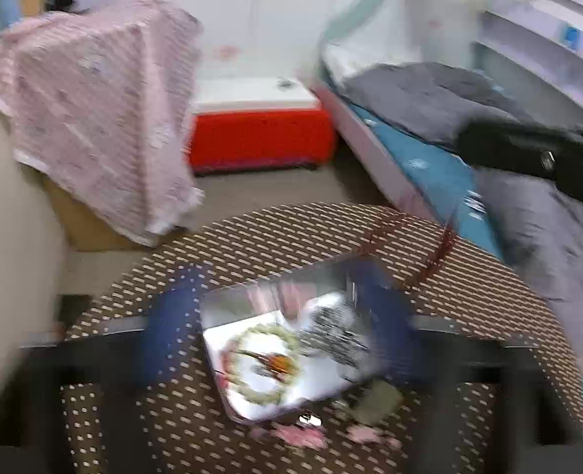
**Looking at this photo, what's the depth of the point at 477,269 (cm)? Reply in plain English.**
Depth: 33.2 cm.

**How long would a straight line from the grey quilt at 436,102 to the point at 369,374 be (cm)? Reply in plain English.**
It comes to 122.1 cm.

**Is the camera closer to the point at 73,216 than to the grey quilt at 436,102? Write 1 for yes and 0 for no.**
1

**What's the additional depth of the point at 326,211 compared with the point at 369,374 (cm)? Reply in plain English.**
12.5 cm behind.

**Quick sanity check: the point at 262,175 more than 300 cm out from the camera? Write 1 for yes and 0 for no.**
0

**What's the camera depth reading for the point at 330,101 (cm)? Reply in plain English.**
Estimated at 139.5 cm.

